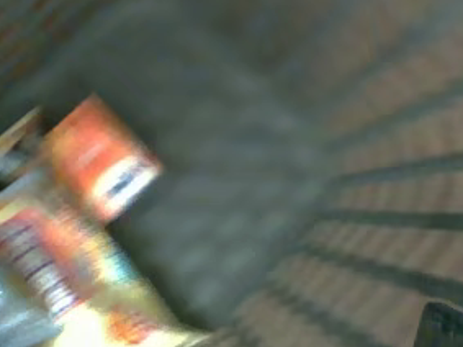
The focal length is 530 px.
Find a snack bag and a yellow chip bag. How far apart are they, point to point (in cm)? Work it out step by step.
Snack bag: at (103, 164), depth ≈ 37.1 cm
Yellow chip bag: at (121, 336), depth ≈ 33.7 cm
Offset across the image ≈ 10.9 cm
Depth offset = 37.1 - 33.7 = 3.4 cm
Distance = √(offset across the image² + depth offset²) = √(10.9² + 3.4²) = 11.4 cm
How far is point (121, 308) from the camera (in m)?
0.345
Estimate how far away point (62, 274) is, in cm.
34.4
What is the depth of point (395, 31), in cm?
25.9
